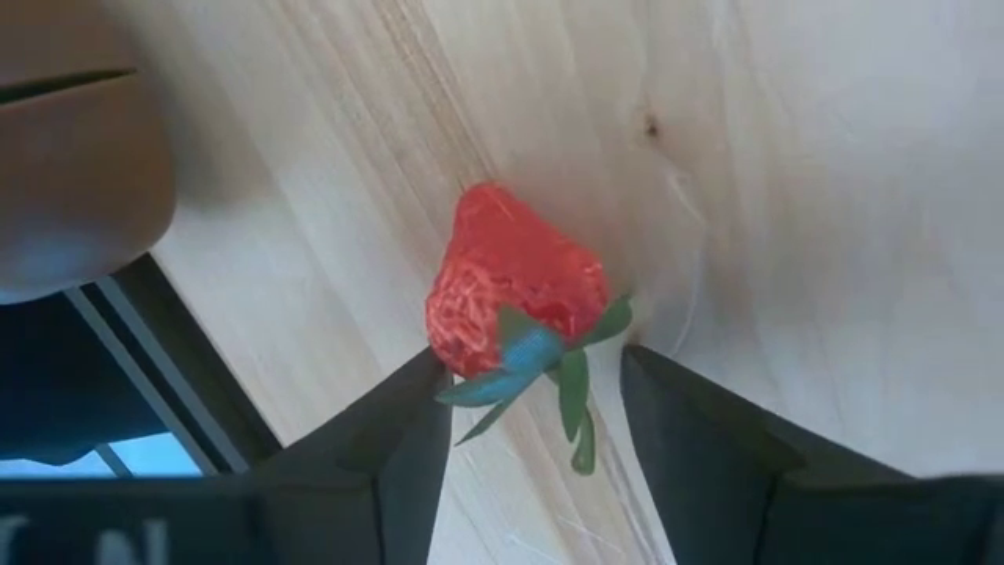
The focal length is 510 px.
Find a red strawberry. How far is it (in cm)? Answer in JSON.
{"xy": [518, 266], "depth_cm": 8.0}
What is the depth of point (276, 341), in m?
0.130
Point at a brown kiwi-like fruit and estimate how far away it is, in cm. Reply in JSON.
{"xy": [85, 154], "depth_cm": 8.6}
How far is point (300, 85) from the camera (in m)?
0.101
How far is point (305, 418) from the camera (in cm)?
13.9
